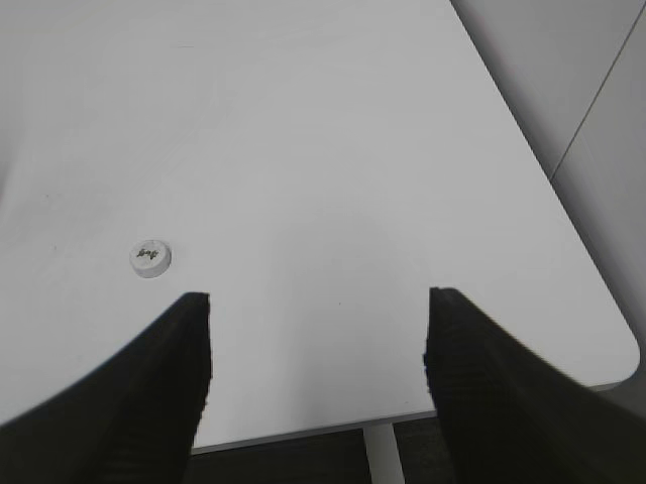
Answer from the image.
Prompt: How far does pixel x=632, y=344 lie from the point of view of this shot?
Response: Approx. 0.358 metres

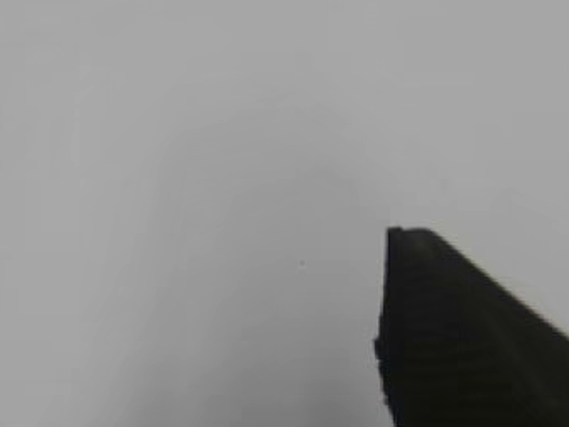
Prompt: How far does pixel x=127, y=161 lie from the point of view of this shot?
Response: Approx. 0.398 metres

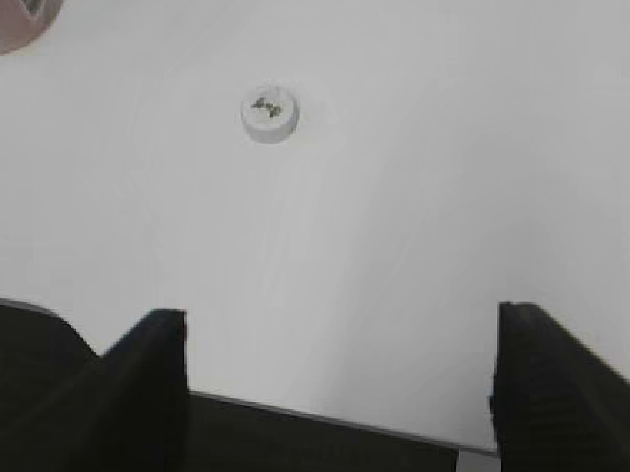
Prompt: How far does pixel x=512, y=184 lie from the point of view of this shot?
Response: Approx. 0.357 metres

